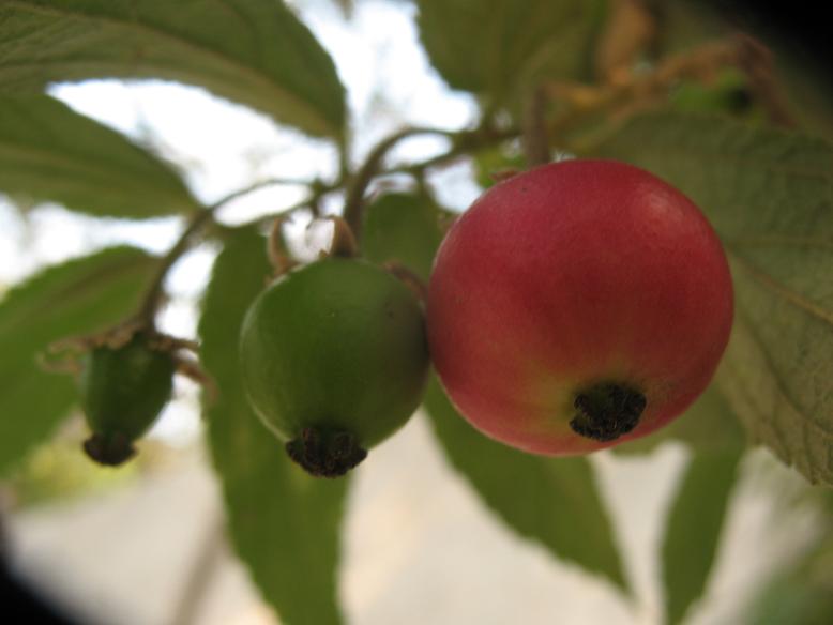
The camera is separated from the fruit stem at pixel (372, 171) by 6.4 cm.
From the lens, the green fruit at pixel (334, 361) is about 5.3 cm away.
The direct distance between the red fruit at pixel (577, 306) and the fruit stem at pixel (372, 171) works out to 1.8 cm.
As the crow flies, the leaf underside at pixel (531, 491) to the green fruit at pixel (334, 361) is 3.5 cm.
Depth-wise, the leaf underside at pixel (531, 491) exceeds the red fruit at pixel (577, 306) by 3.6 cm.
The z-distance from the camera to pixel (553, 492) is 8.6 cm.
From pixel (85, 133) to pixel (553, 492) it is 3.8 cm.
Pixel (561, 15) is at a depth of 9.0 cm.
